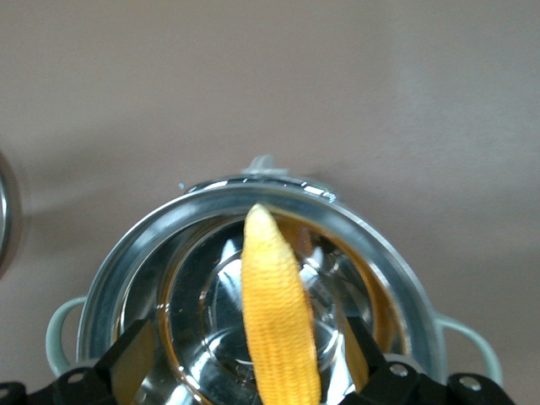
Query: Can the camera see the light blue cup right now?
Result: no
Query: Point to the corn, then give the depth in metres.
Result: [279, 312], 0.210 metres
